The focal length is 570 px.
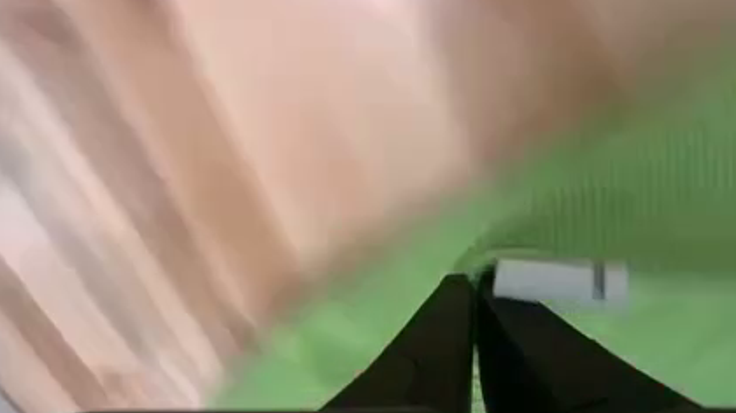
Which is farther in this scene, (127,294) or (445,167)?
(127,294)

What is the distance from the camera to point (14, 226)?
0.985 feet

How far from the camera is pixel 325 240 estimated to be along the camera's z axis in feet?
0.772

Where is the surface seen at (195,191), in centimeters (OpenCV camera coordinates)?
(-7.2, -0.6, 24.5)

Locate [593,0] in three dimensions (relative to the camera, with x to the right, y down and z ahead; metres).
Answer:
(0.064, -0.058, 0.155)

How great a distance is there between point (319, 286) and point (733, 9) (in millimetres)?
183

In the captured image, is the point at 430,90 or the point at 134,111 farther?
the point at 134,111

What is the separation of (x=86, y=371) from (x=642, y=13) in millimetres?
352

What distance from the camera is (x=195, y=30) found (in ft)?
0.670

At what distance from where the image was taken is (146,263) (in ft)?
0.923

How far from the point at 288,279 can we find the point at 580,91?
14.8 centimetres

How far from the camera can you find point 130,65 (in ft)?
0.727

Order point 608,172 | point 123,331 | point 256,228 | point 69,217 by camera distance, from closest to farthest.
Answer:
point 608,172 → point 256,228 → point 69,217 → point 123,331

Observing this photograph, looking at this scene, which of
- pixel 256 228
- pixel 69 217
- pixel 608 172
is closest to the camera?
pixel 608 172

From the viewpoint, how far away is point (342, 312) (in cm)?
25.3

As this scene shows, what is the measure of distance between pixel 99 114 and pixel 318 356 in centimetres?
14.1

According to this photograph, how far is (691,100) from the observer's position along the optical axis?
159mm

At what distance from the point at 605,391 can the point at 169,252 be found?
24.3 cm

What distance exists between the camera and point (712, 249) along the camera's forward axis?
181 millimetres

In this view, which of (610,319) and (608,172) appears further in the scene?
(610,319)

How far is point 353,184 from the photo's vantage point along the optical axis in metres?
0.216

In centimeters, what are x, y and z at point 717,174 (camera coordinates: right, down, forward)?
(10.9, -1.0, 16.7)

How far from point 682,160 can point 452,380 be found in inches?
5.53
